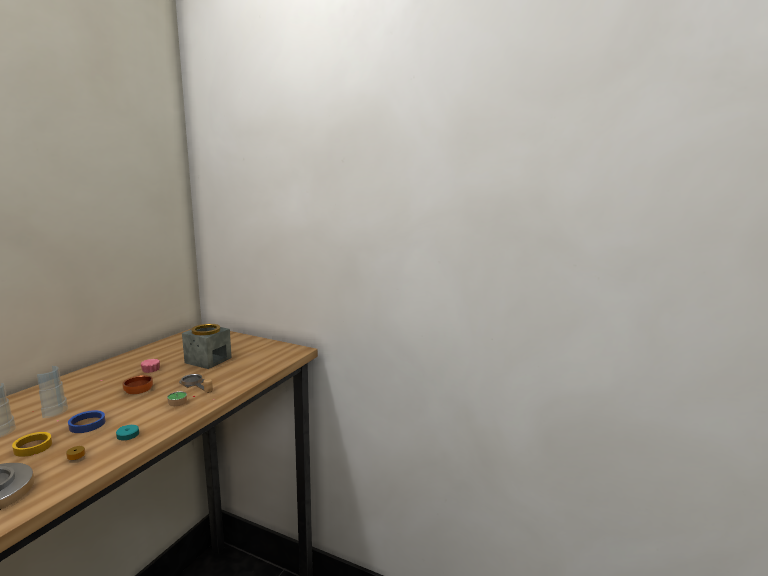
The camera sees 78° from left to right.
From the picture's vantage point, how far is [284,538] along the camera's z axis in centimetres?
152.5

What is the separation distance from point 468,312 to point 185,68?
1021 millimetres

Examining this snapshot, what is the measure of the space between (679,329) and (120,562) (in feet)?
5.065

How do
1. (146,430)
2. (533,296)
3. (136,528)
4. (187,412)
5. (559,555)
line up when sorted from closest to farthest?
1. (146,430)
2. (187,412)
3. (533,296)
4. (559,555)
5. (136,528)

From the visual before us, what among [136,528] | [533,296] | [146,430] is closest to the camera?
[146,430]

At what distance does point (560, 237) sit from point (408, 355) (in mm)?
465

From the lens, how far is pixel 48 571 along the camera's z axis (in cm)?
114.2

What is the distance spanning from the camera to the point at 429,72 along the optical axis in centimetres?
102.4

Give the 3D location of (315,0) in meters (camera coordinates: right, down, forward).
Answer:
(-0.160, -0.672, 1.101)

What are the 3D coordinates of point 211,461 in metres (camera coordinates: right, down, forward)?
(-0.556, 0.560, 1.520)

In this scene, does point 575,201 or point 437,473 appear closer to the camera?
point 575,201

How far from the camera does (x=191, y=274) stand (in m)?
1.433

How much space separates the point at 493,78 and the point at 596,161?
10.60 inches

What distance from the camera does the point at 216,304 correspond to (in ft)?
4.750

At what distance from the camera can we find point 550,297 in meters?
1.016

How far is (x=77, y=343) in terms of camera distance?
3.740 feet

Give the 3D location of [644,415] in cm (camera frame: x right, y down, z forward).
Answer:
(54.5, 26.7, 98.6)

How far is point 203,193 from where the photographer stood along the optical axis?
1.375 m

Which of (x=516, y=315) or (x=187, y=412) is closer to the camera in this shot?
(x=187, y=412)

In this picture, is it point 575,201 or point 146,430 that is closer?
point 146,430

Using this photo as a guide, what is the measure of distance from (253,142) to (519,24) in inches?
28.03

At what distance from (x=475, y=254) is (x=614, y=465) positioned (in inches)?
21.81

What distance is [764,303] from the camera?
0.857 meters
